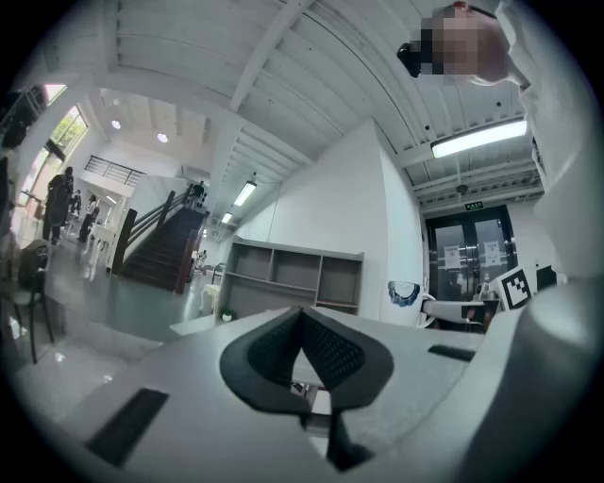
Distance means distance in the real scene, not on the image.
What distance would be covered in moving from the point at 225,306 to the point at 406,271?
4.969 ft

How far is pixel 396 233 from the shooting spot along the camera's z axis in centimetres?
101.3

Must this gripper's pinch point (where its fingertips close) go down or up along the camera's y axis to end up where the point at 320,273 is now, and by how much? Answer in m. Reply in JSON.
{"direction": "down", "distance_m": 0.154}

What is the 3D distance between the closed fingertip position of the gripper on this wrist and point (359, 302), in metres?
0.819

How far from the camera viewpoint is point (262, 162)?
2.382m

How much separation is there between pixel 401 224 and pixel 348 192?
22.61 inches

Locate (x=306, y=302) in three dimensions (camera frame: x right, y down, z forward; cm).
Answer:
(2.4, 41.0, 88.0)

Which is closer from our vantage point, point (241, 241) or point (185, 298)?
point (241, 241)

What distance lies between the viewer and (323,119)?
4.772 feet

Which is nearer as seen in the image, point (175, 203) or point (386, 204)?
point (386, 204)

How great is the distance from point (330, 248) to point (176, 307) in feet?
8.470

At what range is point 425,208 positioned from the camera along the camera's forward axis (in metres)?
2.495

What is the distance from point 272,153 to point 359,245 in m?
2.073

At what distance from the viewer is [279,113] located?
1.439 metres

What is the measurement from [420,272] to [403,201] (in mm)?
975

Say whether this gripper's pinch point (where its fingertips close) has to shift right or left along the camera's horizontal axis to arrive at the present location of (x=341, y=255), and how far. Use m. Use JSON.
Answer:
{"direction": "right", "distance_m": 0.240}

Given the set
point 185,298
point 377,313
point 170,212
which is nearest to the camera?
point 377,313

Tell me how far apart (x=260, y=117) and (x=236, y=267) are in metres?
1.842

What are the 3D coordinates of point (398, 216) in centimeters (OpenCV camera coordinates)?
(85.6, -20.4, 112.1)

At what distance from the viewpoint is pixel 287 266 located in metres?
0.987

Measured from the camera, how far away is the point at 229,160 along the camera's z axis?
2.383 metres

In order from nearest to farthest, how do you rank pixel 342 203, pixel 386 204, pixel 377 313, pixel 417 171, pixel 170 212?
pixel 377 313
pixel 386 204
pixel 342 203
pixel 417 171
pixel 170 212

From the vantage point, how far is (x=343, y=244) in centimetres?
116.1

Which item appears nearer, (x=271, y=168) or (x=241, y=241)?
(x=241, y=241)

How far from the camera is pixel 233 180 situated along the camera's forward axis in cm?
301.2

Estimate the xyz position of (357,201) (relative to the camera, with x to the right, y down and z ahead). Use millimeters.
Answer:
(480, -335, 1184)

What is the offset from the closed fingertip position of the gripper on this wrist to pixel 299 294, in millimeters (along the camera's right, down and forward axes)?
(-27, 314, 794)
